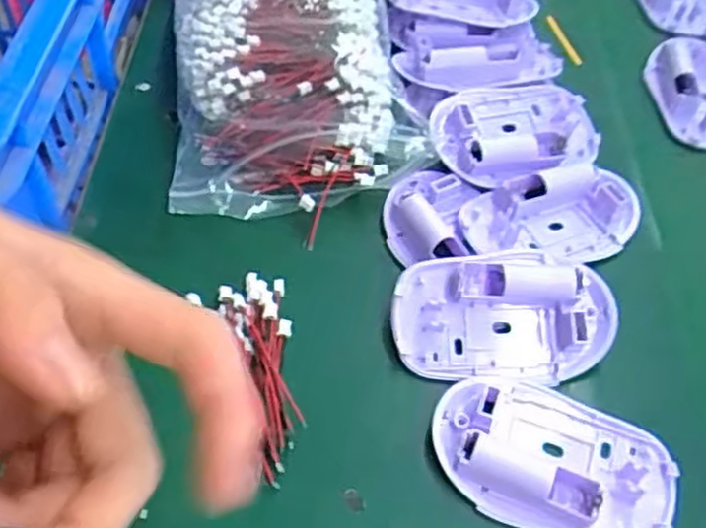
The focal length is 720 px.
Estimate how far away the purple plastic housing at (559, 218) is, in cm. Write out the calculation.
Endpoints: (457, 215), (640, 215)
Physical size: about 9.2 cm
Size in pixels = 640 - 457 = 183 px
Depth = focal length * physical size / size in pixels = 720 * 9.2 / 183 = 36.2 cm
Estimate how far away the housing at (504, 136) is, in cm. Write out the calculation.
Endpoints: (434, 150), (585, 109)
Physical size: about 8.3 cm
Size in pixels = sqrt((585 - 434)^2 + (150 - 109)^2) = 156 px
Depth = focal length * physical size / size in pixels = 720 * 8.3 / 156 = 38.3 cm
